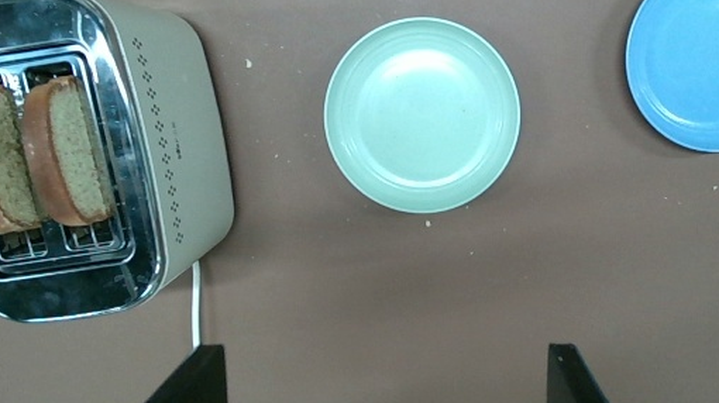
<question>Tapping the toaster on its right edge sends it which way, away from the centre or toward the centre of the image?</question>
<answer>away from the centre</answer>
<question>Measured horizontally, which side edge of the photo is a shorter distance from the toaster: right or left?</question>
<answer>left</answer>
